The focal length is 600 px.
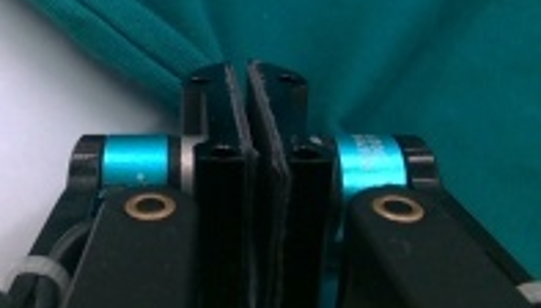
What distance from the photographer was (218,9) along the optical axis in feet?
0.373

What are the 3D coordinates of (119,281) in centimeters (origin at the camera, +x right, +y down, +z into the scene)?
(-1.5, 1.3, 5.9)

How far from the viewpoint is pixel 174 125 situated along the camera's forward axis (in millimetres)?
103

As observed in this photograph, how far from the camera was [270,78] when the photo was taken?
93 millimetres

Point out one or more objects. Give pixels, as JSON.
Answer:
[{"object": "teal fabric", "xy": [495, 28]}]

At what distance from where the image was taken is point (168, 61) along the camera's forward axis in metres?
0.101

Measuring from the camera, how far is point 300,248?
83mm

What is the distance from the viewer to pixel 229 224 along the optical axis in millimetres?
82

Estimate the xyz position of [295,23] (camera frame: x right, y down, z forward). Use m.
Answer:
(0.004, -0.025, 0.114)

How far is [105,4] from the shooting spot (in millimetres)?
104

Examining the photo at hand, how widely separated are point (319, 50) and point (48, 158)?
55 mm

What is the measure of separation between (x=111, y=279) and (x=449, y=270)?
35 mm

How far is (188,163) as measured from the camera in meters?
0.082
